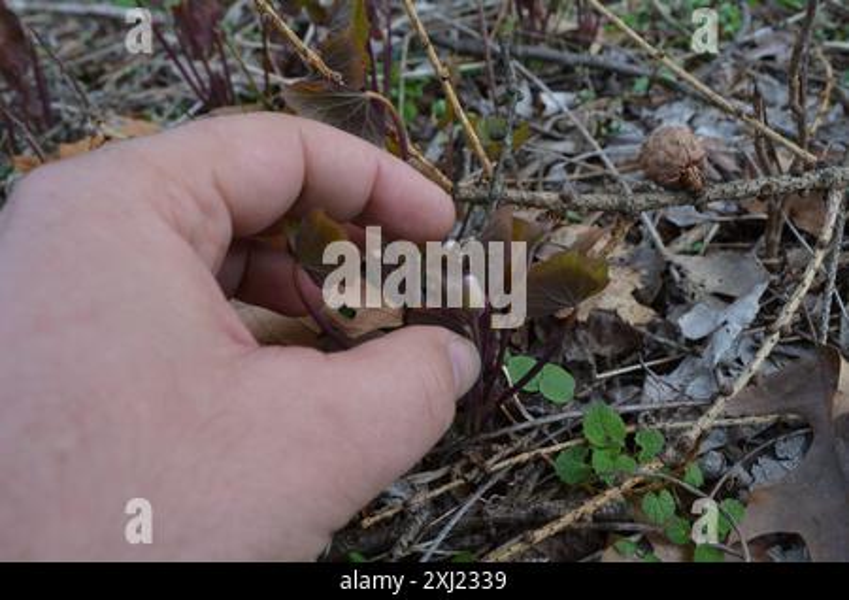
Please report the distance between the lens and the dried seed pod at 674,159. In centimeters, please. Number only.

60

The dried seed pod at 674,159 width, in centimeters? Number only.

3

